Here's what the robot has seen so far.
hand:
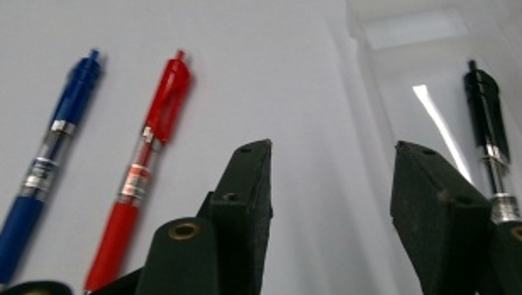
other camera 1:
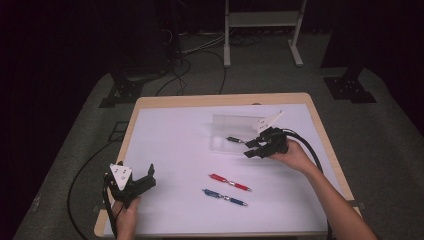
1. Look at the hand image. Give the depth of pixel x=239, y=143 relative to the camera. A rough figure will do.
19 cm
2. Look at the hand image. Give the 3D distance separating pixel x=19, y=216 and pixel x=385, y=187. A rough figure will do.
17 cm
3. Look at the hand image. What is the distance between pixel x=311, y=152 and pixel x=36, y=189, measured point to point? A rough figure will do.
14 cm
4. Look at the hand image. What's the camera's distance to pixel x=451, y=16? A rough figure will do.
21 cm
